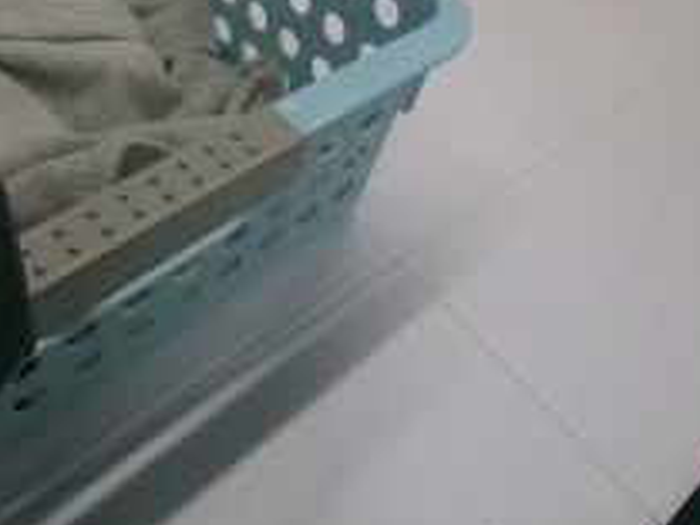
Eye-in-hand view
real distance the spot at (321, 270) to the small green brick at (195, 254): Not visible
the spot at (432, 92) depth: 28.2 centimeters
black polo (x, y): No black polo in this image
